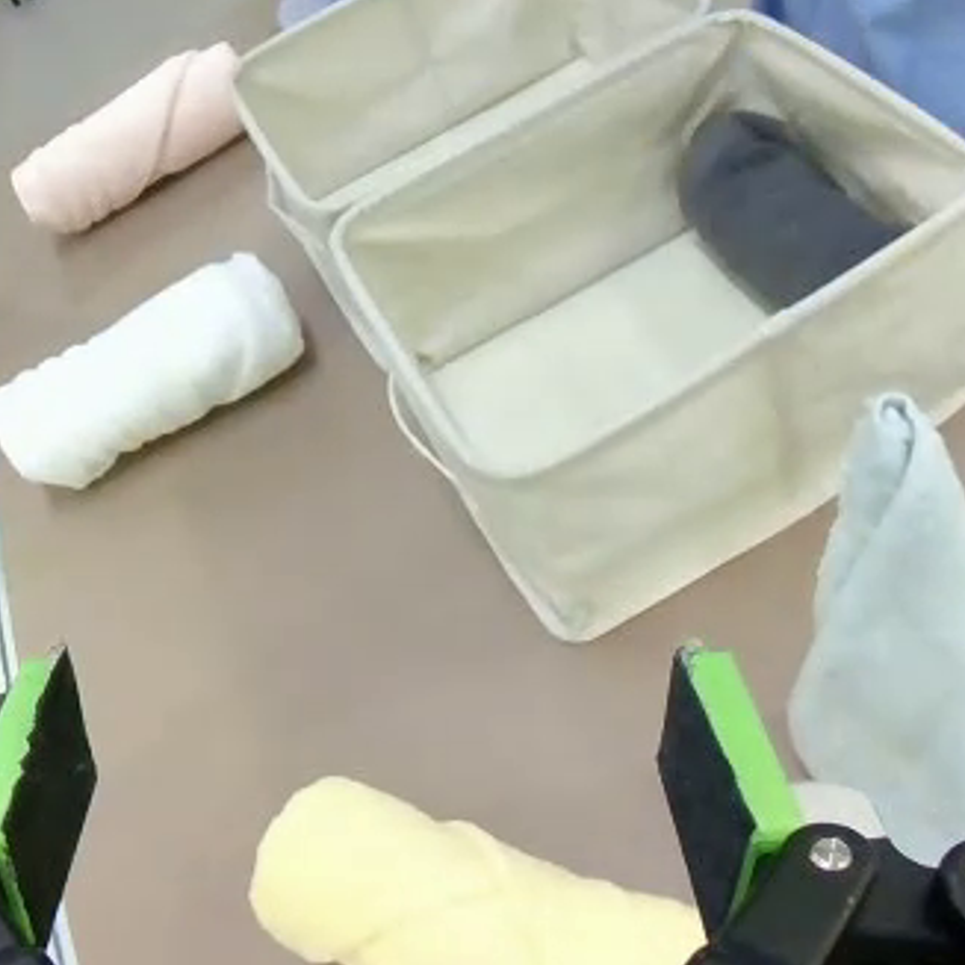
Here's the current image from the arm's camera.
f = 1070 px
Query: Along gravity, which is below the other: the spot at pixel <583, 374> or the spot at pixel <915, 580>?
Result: the spot at pixel <583, 374>
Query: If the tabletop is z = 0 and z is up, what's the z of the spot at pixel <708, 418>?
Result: 12.0 cm
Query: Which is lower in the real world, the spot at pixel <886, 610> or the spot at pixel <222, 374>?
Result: the spot at pixel <222, 374>
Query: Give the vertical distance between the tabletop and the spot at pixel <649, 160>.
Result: 6.8 cm
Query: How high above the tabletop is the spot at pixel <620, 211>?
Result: 4.2 cm
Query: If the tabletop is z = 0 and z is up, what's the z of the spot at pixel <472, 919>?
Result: 7.7 cm
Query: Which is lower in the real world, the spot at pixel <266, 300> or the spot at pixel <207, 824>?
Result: the spot at pixel <207, 824>
